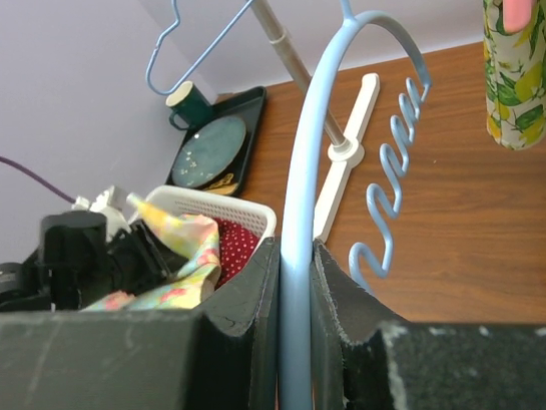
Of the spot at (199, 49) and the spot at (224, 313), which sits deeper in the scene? spot at (199, 49)
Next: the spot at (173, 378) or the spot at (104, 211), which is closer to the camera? spot at (173, 378)
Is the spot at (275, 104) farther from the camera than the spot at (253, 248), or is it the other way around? spot at (275, 104)
